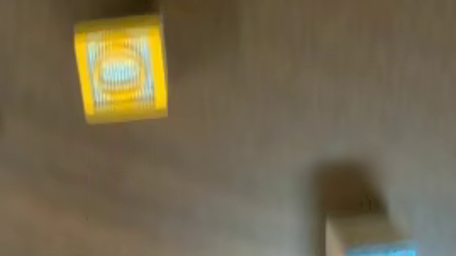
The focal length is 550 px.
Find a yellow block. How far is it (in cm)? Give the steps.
Pixel: (117, 44)
Opposite edges: (79, 74), (165, 64)
Size in pixels = √((165 - 79)² + (74 - 64)²) = 87 px
True size ≈ 3.1 cm
Distance from the camera = focal length × true size / size in pixels = 550 × 3.1 / 87 = 19.6 cm
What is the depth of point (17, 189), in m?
0.24
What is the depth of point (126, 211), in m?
0.25
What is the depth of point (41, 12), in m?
0.22
